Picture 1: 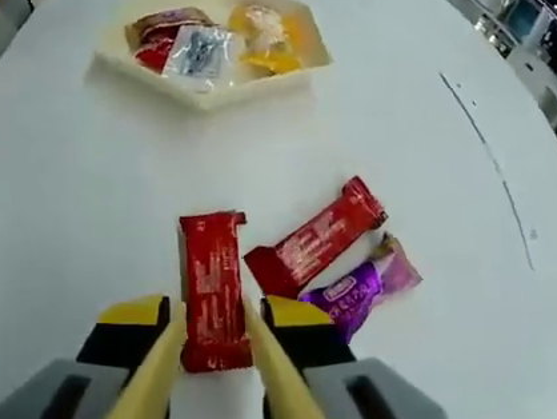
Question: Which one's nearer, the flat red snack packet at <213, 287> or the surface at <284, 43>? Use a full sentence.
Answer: Weighing the flat red snack packet at <213, 287> against the surface at <284, 43> for camera distance, the nearer is the flat red snack packet at <213, 287>.

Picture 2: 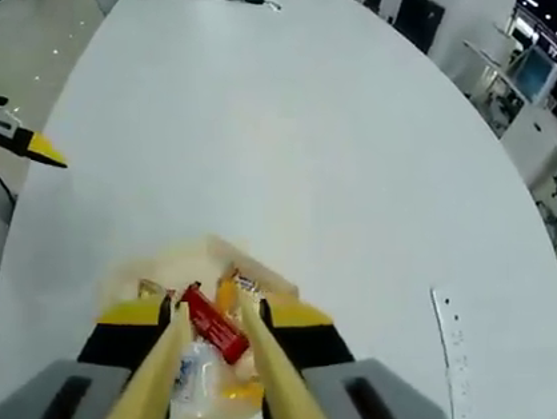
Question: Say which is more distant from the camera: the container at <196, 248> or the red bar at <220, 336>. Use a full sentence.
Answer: Of the two, the container at <196, 248> and the red bar at <220, 336>, the farther is the container.

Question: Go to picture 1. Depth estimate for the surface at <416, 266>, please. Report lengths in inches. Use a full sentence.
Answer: Along the camera's viewing axis, the surface at <416, 266> is 7 inches out.

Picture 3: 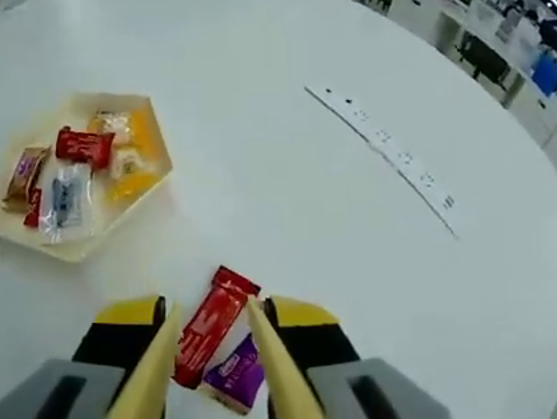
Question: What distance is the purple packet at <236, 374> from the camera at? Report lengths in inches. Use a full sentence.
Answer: Relative to the camera, the purple packet at <236, 374> sits at a depth of 7 inches.

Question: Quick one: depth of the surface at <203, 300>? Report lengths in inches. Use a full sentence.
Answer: Measured from the camera, the surface at <203, 300> is 8 inches away.

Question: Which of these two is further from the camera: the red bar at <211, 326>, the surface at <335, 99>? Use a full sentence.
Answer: Of the red bar at <211, 326> and the surface at <335, 99>, the more distant from the viewpoint is the surface at <335, 99>.

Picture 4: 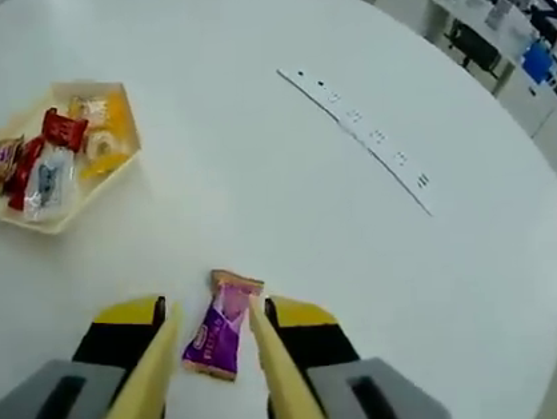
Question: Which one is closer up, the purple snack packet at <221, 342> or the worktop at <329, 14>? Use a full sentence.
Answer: The purple snack packet at <221, 342> and the worktop at <329, 14> differ in depth, and the closer of them is the purple snack packet.

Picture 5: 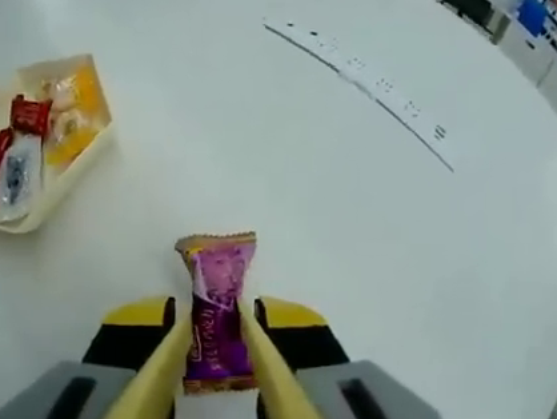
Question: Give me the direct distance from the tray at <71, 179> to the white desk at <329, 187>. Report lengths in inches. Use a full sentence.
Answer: The distance from the tray at <71, 179> to the white desk at <329, 187> is 8 inches.

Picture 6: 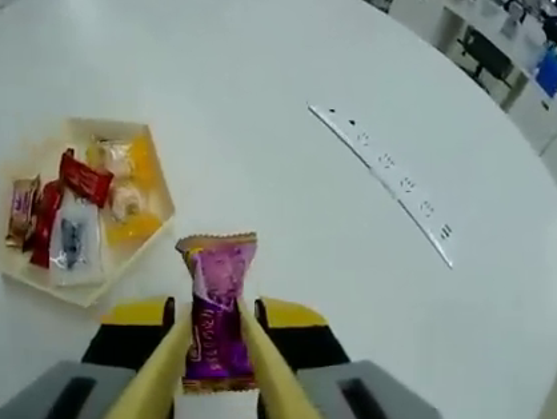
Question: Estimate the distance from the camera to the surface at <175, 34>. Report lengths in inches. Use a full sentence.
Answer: The surface at <175, 34> sits 17 inches from the camera.

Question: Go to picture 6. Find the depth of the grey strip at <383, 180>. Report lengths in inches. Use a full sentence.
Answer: Along the camera's viewing axis, the grey strip at <383, 180> is 14 inches out.

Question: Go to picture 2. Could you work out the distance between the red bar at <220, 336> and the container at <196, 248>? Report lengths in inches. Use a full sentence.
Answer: The actual distance between the red bar at <220, 336> and the container at <196, 248> is close to 4 inches.

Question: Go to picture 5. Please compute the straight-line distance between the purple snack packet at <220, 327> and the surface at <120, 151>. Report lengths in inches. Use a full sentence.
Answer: From the purple snack packet at <220, 327> to the surface at <120, 151> it is 7 inches.

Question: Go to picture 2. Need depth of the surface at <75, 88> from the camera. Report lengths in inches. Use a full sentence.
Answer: Relative to the camera, the surface at <75, 88> sits at a depth of 16 inches.

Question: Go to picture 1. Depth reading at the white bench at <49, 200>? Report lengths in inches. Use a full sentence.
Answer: The white bench at <49, 200> appears at a camera distance of 5 inches.

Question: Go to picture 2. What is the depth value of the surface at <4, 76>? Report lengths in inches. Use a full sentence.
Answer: Relative to the camera, the surface at <4, 76> sits at a depth of 58 inches.

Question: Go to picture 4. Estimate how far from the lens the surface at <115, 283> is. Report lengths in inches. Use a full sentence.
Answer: Looking through the camera, the surface at <115, 283> is about 8 inches away.

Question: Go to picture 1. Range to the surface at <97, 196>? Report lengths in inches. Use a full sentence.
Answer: Measured from the camera, the surface at <97, 196> is 6 inches away.

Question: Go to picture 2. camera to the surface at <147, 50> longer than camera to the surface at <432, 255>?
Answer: yep

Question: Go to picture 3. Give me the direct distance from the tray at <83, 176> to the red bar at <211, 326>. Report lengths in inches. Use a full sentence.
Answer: As the crow flies, the tray at <83, 176> to the red bar at <211, 326> is 7 inches.

